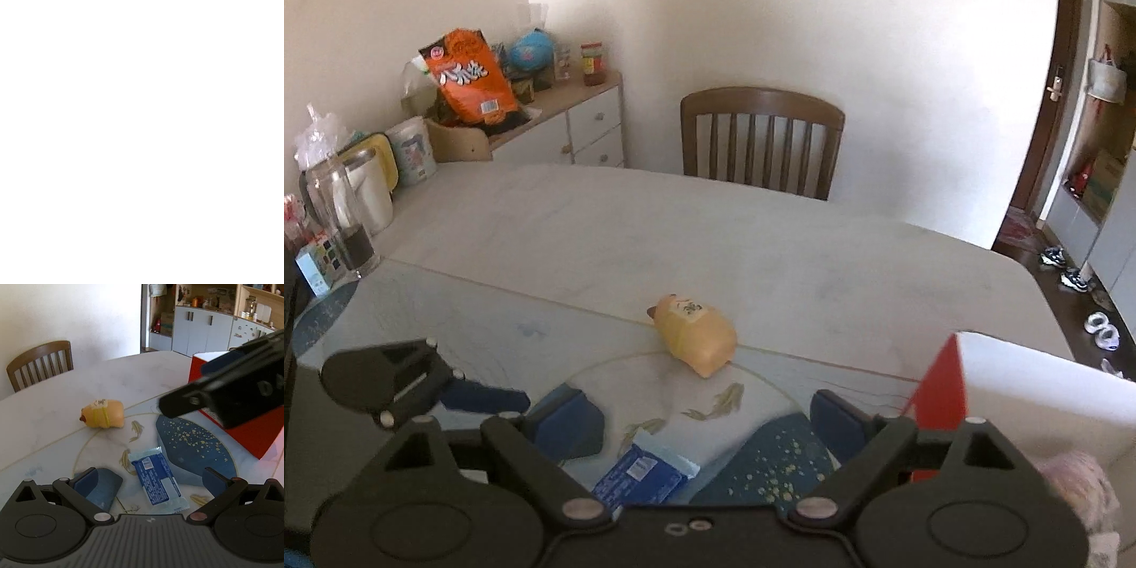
Q: Guess how far pixel (114,390) is from the lens. Give it in inches. Leave out the unit.
A: 15.1
Q: Is the blue snack packet seen at (157,478) farther from the camera than the yellow pig-shaped toy seen at (103,414)?
A: no
Q: Any idea how far the blue snack packet seen at (157,478) is from the yellow pig-shaped toy seen at (103,414) (inches)? Leave out the unit.
A: 5.2
